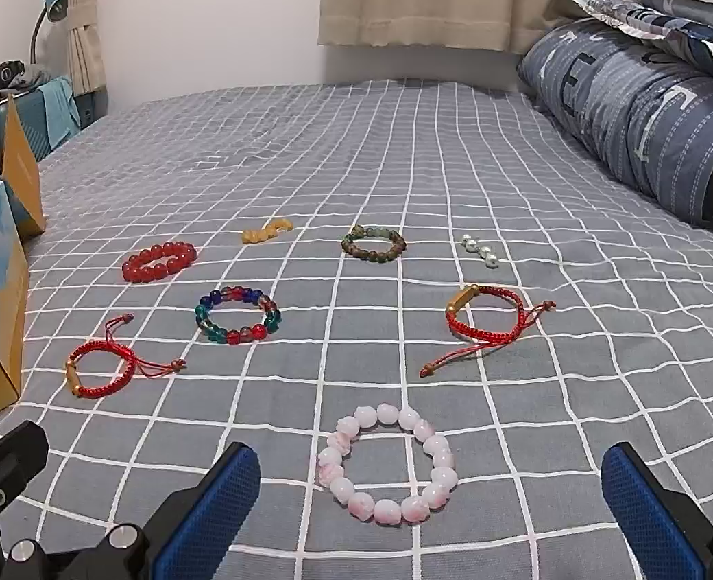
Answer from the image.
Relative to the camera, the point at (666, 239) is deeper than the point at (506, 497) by 218 millimeters.
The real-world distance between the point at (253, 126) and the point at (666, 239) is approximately 913 millimeters.
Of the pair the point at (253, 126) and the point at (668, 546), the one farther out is the point at (253, 126).
